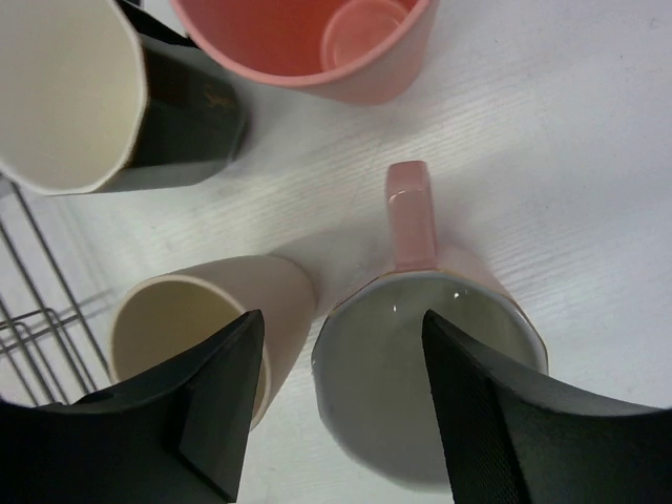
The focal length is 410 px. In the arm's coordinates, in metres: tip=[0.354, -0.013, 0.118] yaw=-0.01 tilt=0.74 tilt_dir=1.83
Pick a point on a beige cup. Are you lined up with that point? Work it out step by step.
Beige cup: at (173, 310)
Where the gripper would land if lowered straight down: (340, 308)
Offset right in the image ≈ -0.096 m
Offset up in the image ≈ -0.018 m
Image right, in the arm's axes = (cos(yaw), sin(yaw)) = (cos(-0.01), sin(-0.01)) = (1.000, -0.010)
Image up, in the arm's axes = (-sin(yaw), cos(yaw)) = (0.010, 1.000)
Move = offset right × image right + offset up × image up = -0.096 × (1.000, -0.010) + (-0.018) × (0.010, 1.000) = (-0.096, -0.017) m
Target = tip + move = (0.354, -0.013) + (-0.096, -0.017) = (0.258, -0.030) m
Distance to move = √((-0.096)² + (-0.017)²) = 0.097 m
Lined up (within 0.02 m)? 0.097 ≥ 0.02, so no
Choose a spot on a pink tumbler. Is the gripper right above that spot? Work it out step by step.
Pink tumbler: at (385, 41)
Where the gripper would land if lowered straight down: (340, 308)
Offset right in the image ≈ 0.019 m
Offset up in the image ≈ 0.081 m
Image right, in the arm's axes = (cos(yaw), sin(yaw)) = (cos(-0.01), sin(-0.01)) = (1.000, -0.010)
Image up, in the arm's axes = (-sin(yaw), cos(yaw)) = (0.010, 1.000)
Move = offset right × image right + offset up × image up = 0.019 × (1.000, -0.010) + 0.081 × (0.010, 1.000) = (0.020, 0.081) m
Target = tip + move = (0.354, -0.013) + (0.020, 0.081) = (0.374, 0.068) m
Distance to move = √(0.020² + 0.081²) = 0.083 m
Lined up (within 0.02 m)? 0.083 ≥ 0.02, so no
